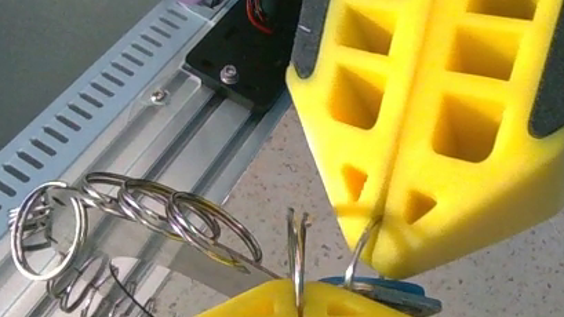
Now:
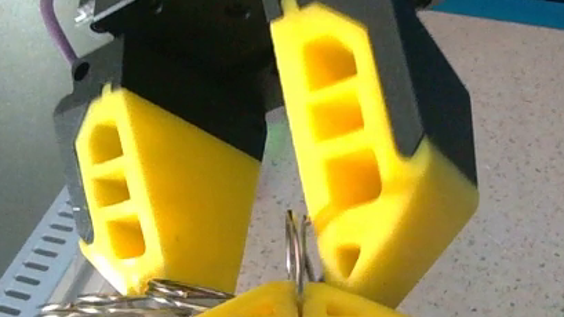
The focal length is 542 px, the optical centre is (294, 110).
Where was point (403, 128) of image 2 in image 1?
moved
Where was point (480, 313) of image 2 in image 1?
[516, 284]
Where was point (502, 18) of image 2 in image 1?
out of view
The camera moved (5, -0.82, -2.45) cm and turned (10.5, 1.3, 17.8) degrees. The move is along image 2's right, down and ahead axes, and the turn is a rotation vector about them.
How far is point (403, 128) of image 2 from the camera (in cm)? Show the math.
Match in image 1: it moved, so can't triangulate
Depth by eye: about 9.5 cm
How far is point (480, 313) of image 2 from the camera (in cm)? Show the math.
Match in image 1: (516, 284)
Lens distortion: small
With the camera's turn undone = (516, 284) rotated by (-10.5, -1.3, -17.8) degrees = (577, 316)
Disparity in x = 577 - 480 = 97 px
Pixels from centre = 577 - 294 = 283 px
Depth = (focal length * move right - pixels from centre * move ahead) / disparity = (542 * 5 - 283 * (-2.45)) / 97 = (2710 - (-693.35)) / 97 = 3403.35 / 97 = 35.1 cm
